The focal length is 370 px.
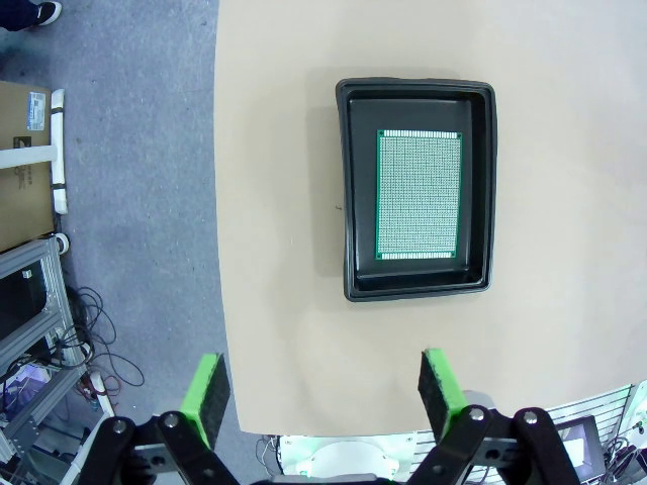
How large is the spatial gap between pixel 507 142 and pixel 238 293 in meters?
0.303

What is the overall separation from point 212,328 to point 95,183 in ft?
2.388

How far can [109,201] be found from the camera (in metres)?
1.203

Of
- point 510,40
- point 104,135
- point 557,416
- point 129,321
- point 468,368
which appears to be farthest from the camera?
point 129,321

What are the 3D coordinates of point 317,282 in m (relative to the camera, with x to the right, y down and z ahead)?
(-0.005, 0.034, 0.348)

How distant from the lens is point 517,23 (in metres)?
0.279

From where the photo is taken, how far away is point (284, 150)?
12.36 inches

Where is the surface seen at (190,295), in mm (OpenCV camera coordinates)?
(-502, 182, 1308)

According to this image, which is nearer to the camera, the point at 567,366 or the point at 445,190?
the point at 445,190

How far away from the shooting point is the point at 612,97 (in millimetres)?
296

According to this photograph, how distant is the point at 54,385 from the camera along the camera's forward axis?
1088mm

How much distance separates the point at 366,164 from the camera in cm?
31.6

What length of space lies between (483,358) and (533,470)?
335 millimetres

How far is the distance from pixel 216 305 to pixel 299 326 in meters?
1.038

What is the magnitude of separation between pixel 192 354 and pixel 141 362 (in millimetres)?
270

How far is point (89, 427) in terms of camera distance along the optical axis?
5.129 feet

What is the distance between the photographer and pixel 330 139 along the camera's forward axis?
1.024 ft

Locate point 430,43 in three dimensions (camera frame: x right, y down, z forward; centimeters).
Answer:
(9.8, -18.6, 28.8)

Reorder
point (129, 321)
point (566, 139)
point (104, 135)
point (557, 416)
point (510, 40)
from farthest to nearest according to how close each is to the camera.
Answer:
point (129, 321) > point (104, 135) > point (557, 416) > point (566, 139) > point (510, 40)

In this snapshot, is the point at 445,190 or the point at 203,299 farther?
the point at 203,299

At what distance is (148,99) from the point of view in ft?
3.619

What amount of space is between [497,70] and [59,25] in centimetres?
159.2

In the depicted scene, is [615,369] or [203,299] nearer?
[615,369]
